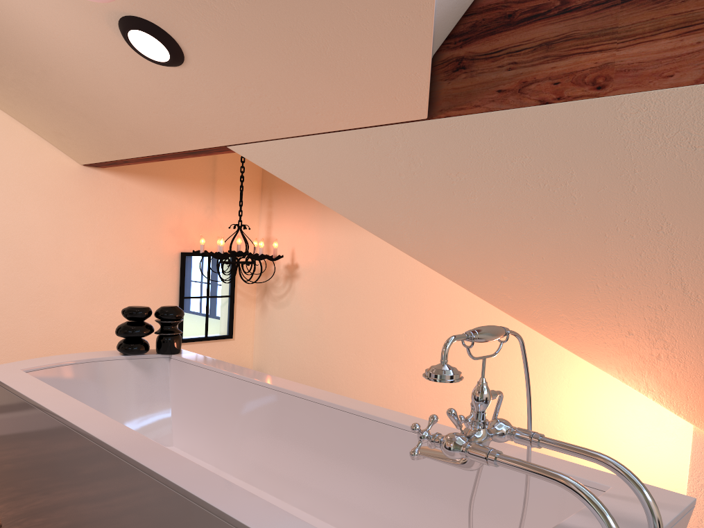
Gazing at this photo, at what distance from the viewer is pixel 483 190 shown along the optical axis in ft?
6.44

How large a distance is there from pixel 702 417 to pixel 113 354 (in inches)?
87.6

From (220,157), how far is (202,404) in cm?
242

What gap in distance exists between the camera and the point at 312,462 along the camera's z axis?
1991mm

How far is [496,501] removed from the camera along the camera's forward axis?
1533 millimetres

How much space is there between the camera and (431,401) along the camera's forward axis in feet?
11.7

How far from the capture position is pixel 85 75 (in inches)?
103

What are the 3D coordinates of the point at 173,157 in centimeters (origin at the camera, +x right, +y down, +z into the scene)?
(-91, -54, 315)

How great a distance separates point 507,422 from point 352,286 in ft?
9.16

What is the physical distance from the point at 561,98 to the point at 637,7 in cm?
26

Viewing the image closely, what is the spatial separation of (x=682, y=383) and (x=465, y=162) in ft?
3.30

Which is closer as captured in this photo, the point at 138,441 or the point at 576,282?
the point at 138,441

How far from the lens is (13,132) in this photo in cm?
346

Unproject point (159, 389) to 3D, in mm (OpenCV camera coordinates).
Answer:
(-813, 530, 2575)

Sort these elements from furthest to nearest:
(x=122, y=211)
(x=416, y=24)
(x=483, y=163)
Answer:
(x=122, y=211) → (x=483, y=163) → (x=416, y=24)

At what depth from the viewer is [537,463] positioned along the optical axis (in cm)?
147

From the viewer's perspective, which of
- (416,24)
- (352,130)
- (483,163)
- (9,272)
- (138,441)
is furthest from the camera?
(9,272)

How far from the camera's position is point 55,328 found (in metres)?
3.67

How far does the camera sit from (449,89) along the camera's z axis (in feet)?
6.18

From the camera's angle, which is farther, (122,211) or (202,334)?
(202,334)

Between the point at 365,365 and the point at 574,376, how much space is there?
54.5 inches

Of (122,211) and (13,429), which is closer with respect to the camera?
(13,429)

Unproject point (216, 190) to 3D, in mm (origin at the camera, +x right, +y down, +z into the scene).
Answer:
(-965, -523, 4412)
